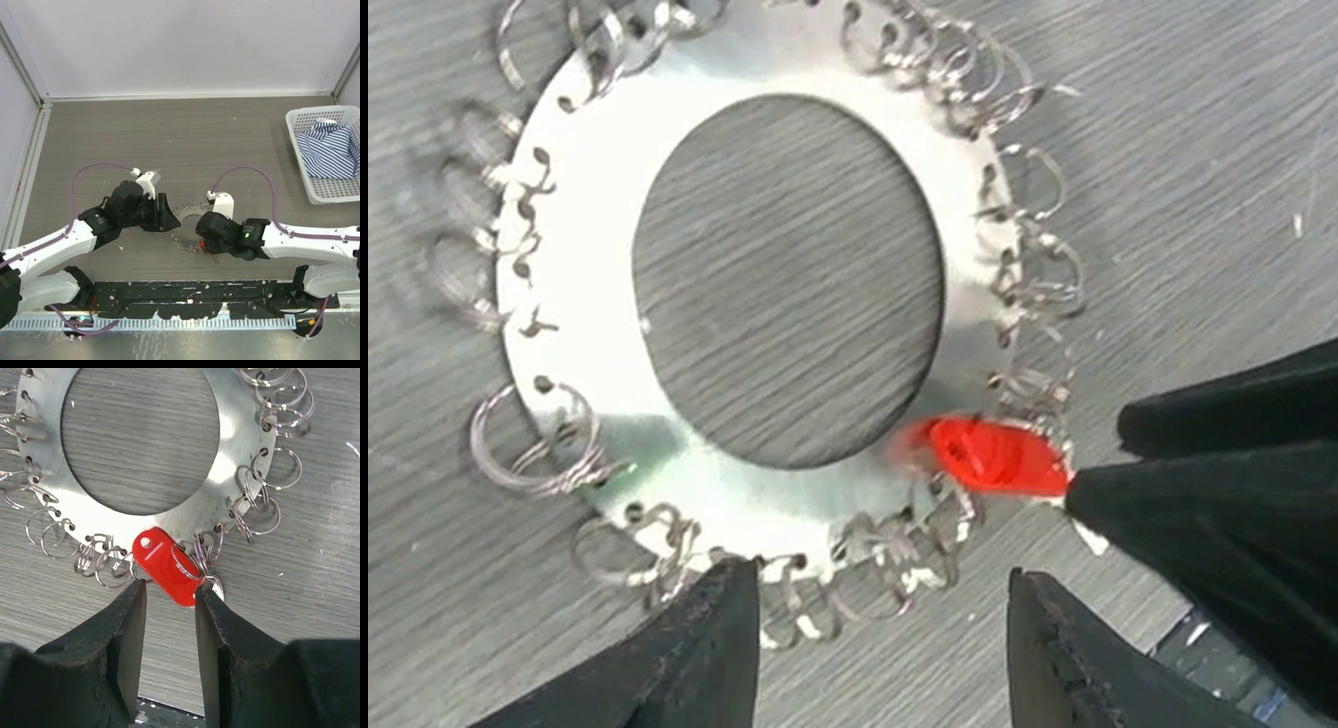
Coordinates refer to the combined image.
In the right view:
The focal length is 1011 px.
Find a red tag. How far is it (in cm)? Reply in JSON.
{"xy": [992, 456], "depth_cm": 25.9}
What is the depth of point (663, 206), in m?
0.216
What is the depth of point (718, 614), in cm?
11.5
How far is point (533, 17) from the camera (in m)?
0.195
